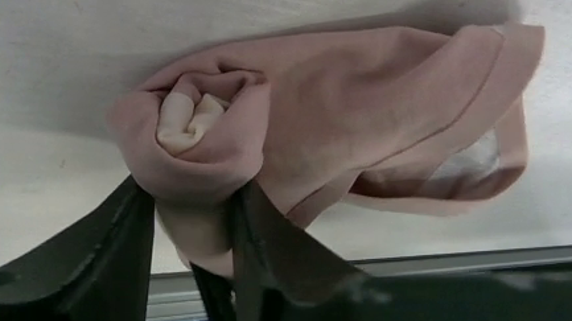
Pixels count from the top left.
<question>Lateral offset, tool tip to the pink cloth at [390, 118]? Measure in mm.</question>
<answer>53 mm right</answer>
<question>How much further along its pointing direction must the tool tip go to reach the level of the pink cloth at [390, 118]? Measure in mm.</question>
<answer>8 mm</answer>
